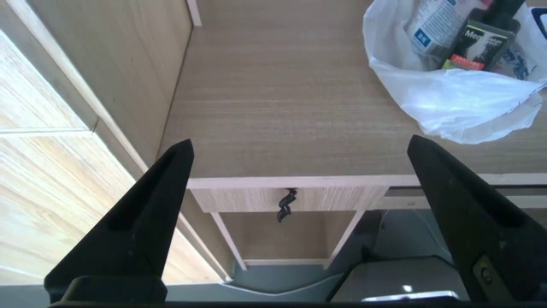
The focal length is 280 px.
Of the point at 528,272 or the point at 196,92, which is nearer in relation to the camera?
the point at 528,272

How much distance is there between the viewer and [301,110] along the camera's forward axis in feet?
1.298

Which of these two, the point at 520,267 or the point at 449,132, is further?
the point at 449,132

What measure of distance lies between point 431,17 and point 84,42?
44.5cm

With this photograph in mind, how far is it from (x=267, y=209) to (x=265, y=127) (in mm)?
136

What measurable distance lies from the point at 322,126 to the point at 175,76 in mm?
230

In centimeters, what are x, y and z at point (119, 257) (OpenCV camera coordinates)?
(-4.1, 2.6, 7.5)

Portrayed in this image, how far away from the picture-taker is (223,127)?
37.9cm

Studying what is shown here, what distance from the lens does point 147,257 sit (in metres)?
0.088

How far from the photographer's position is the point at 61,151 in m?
0.270

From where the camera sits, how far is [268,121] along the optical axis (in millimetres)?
386

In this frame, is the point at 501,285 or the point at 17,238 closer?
the point at 501,285

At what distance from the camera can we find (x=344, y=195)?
0.415 m

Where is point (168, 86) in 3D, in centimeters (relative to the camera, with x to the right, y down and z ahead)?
(-14.8, -10.3, 39.4)

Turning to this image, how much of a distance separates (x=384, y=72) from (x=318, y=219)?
1.979ft

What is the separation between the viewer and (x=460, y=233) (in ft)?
0.308

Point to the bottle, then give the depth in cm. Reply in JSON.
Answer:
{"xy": [483, 38], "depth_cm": 35.6}

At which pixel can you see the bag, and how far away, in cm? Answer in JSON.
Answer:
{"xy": [461, 97], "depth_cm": 31.7}

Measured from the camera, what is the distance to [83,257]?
0.239 ft
